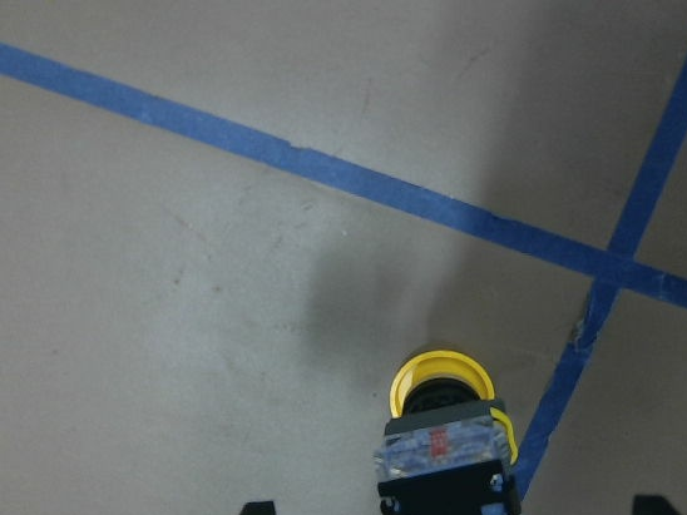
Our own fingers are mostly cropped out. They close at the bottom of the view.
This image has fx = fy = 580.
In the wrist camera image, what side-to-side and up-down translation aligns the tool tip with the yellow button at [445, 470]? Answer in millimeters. left by 2 mm; up by 17 mm
